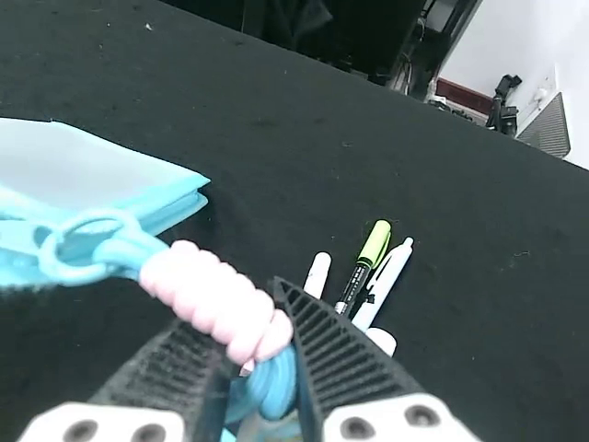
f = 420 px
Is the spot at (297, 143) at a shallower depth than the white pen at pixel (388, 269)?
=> no
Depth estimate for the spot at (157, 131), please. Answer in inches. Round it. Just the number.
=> 13
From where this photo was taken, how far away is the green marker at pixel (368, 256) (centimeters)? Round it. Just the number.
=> 29
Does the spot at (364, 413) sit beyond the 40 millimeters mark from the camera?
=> yes
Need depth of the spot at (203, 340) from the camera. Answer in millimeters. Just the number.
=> 98
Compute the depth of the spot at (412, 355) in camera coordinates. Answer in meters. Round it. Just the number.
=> 0.27
